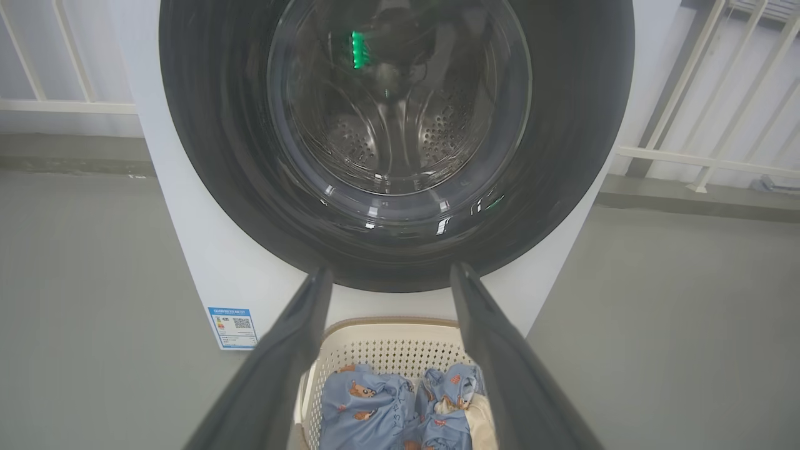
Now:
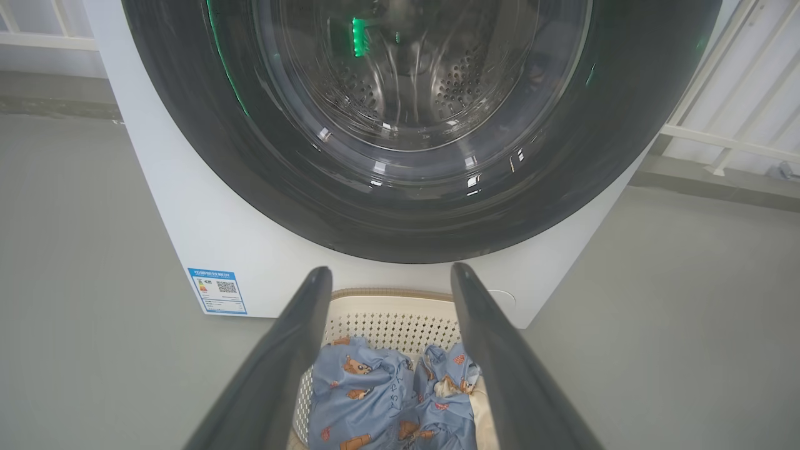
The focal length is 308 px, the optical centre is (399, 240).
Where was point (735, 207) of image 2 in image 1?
[720, 221]
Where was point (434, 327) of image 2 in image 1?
[431, 351]
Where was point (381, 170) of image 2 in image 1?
[374, 213]
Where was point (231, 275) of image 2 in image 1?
[246, 311]
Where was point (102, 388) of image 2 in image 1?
[127, 422]
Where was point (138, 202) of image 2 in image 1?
[155, 249]
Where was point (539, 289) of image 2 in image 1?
[526, 310]
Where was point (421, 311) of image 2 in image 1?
[419, 336]
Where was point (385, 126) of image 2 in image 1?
[377, 176]
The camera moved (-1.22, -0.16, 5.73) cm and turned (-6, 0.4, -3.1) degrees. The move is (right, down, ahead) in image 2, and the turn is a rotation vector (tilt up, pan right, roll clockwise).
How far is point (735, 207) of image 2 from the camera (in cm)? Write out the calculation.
Match in image 1: (720, 221)
Lens distortion: too large to triangulate
Depth ≈ 126.6 cm
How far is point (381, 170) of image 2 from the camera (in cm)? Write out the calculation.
Match in image 1: (374, 213)
Lens distortion: small
Without the rotation = (374, 213) rotated by (6, -0.4, 3.1) degrees = (374, 179)
Disparity in y = 179 − 170 = 9 px, too small to triangulate
Depth ≈ 36.9 cm
